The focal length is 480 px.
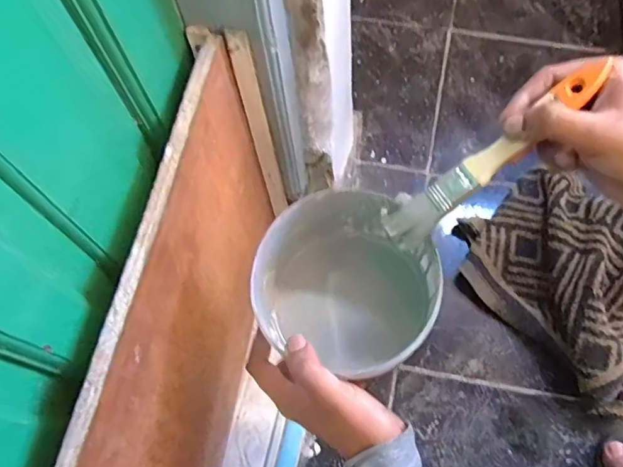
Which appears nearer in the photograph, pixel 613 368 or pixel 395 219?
pixel 395 219

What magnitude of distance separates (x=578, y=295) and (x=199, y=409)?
17.57 inches

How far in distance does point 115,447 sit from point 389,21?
82.9 cm

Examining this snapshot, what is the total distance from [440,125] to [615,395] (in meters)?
0.47

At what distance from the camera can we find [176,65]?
420 millimetres

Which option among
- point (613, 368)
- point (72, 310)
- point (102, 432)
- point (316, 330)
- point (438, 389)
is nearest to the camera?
point (102, 432)

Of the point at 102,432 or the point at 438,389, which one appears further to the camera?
the point at 438,389

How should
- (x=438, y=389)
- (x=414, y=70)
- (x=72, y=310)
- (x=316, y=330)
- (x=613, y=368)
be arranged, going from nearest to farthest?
(x=72, y=310) < (x=316, y=330) < (x=613, y=368) < (x=438, y=389) < (x=414, y=70)

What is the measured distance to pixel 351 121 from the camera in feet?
2.56

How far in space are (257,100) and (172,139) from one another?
0.14m

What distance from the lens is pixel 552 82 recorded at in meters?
0.32

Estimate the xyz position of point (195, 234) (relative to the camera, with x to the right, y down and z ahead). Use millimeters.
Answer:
(-95, 2, 414)

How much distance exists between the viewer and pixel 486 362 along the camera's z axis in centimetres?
60.3

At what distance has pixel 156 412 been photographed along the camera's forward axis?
1.198ft

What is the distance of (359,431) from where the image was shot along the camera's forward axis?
0.32m

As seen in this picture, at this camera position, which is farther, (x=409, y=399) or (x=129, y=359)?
(x=409, y=399)

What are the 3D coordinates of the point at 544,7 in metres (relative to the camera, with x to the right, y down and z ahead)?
(0.426, -0.410, 0.898)

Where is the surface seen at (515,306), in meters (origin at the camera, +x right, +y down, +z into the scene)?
(0.273, 0.097, 0.619)

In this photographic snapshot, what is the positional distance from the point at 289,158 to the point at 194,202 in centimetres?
19.8

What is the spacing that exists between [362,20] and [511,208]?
46.3cm

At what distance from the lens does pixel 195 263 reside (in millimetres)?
415

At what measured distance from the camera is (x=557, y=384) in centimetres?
57.8

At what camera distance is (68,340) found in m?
0.32
